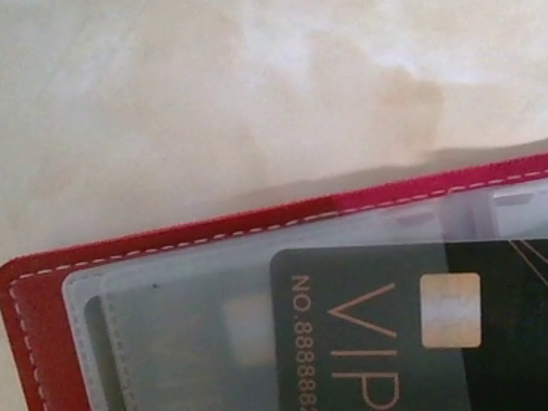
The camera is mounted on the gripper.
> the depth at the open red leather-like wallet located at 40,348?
That's 0.10 meters.
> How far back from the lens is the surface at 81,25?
That's 0.10 meters.
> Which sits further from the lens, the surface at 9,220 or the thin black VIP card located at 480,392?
The surface at 9,220 is more distant.
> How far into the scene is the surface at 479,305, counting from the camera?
0.08 meters from the camera.
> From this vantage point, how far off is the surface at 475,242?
Depth: 0.08 meters.
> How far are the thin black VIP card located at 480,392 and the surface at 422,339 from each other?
0.01 meters or so.
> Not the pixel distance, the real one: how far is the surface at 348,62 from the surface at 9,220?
Around 0.06 meters, point to point.
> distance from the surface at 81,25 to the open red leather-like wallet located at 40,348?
I get 0.05 meters.
